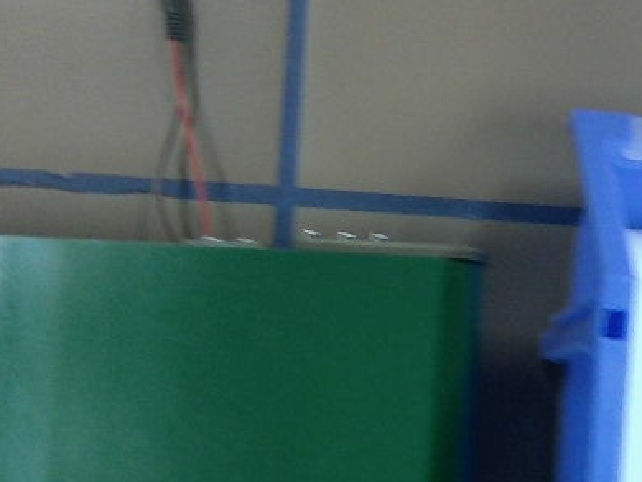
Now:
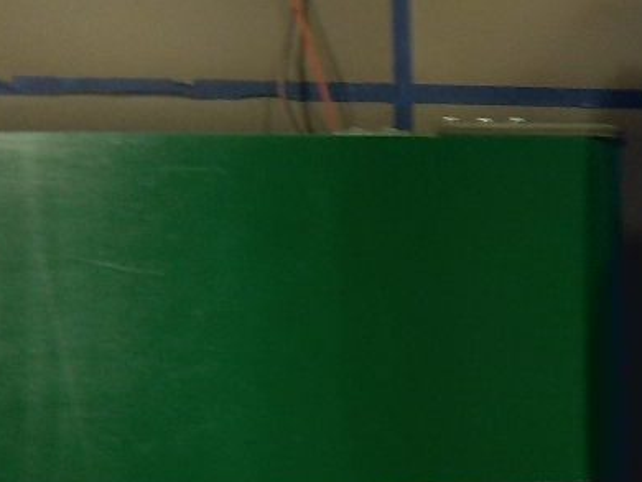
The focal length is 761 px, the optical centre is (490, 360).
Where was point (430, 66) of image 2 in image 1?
[315, 172]
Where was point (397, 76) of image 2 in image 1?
[281, 179]
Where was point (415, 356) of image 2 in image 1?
[249, 470]
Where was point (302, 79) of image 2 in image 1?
[182, 178]
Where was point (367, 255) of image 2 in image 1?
[207, 362]
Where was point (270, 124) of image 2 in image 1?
[146, 216]
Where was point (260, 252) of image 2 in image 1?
[95, 353]
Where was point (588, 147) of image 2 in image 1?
[444, 266]
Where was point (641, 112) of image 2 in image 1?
[525, 227]
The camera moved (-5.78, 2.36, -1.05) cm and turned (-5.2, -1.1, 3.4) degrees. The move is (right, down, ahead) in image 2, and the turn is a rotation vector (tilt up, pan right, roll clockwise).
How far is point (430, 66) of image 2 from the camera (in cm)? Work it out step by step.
Match in image 1: (315, 172)
Lens distortion: small
Corrected for the turn = (315, 172) rotated by (5.2, 1.1, -3.4) degrees = (313, 109)
Shift in x = 313 - 430 = -117 px
Pixels from centre = 313 - 490 = -177 px
Depth = (focal length · move right - pixels from centre · move ahead) / shift = (761 · (-5.78) - (-177) · (-1.05)) / (-117) = (-4398.58 - 185.85) / (-117) = -4584.43 / (-117) = 39.2 cm
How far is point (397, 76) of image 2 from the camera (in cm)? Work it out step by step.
Match in image 1: (281, 179)
Lens distortion: small
Corrected for the turn = (281, 179) rotated by (5.2, 1.1, -3.4) degrees = (279, 118)
Shift in x = 279 - 397 = -118 px
Pixels from centre = 279 - 490 = -211 px
Depth = (focal length · move right - pixels from centre · move ahead) / shift = (761 · (-5.78) - (-211) · (-1.05)) / (-118) = (-4398.58 - 221.55) / (-118) = -4620.13 / (-118) = 39.2 cm
